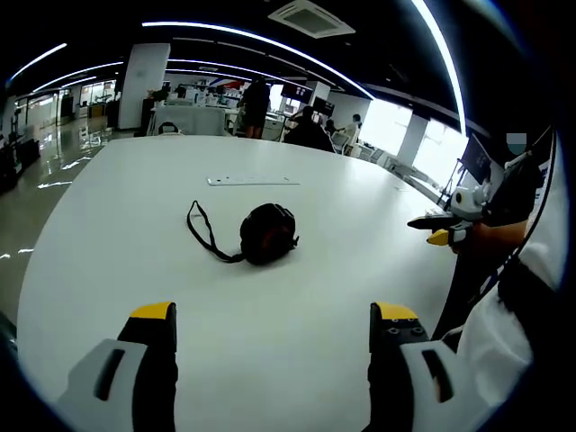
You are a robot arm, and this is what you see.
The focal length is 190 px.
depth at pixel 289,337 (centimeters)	20.4
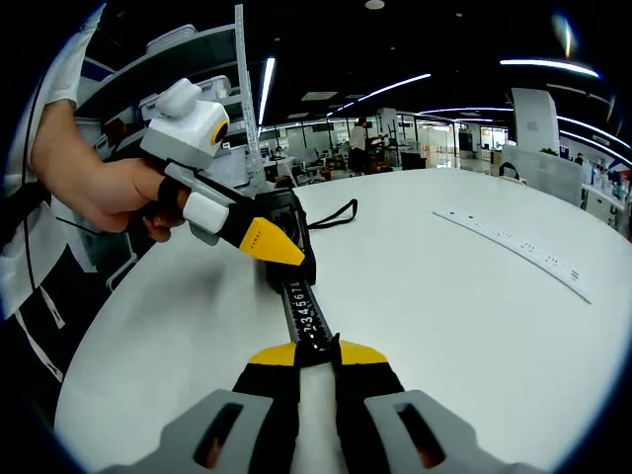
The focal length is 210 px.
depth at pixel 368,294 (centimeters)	16.8
